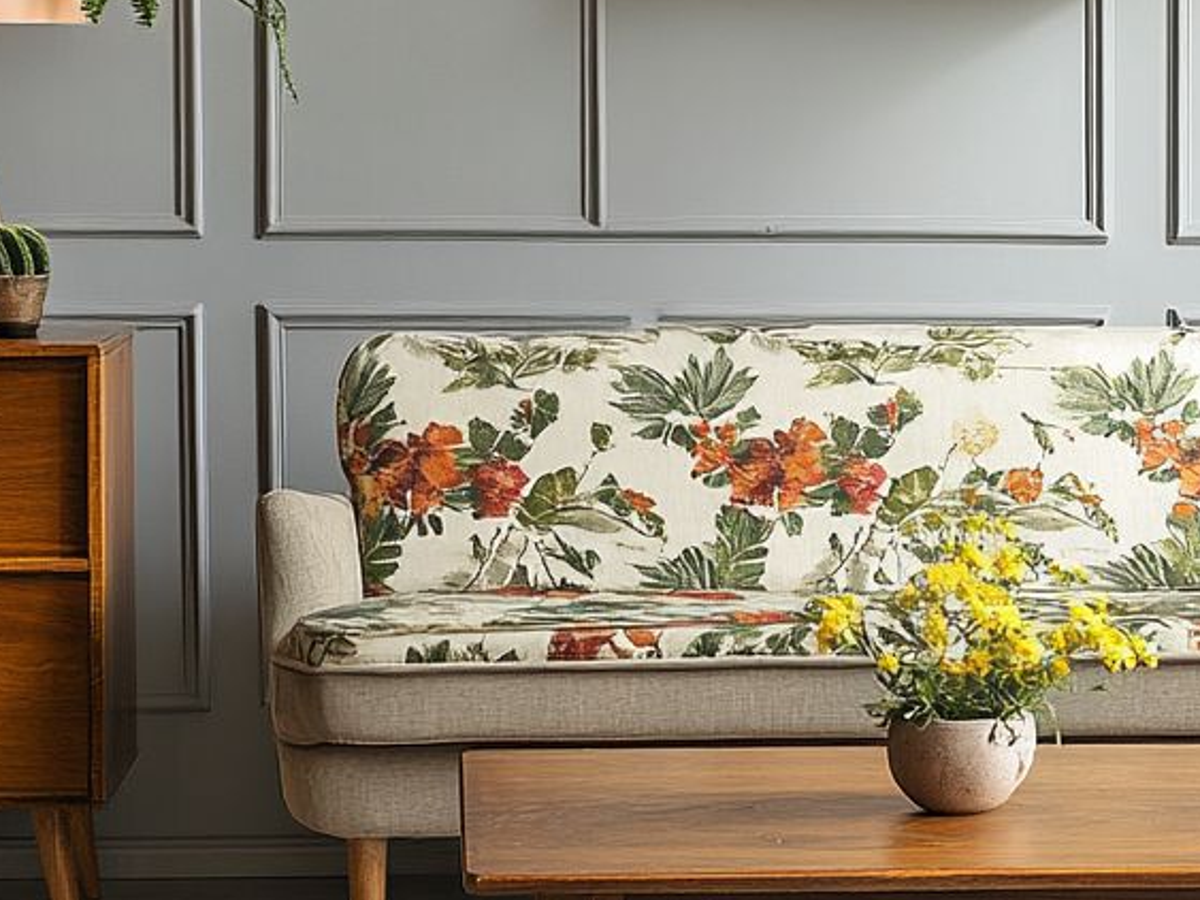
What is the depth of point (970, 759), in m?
2.615
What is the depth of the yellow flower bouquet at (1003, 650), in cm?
263.1
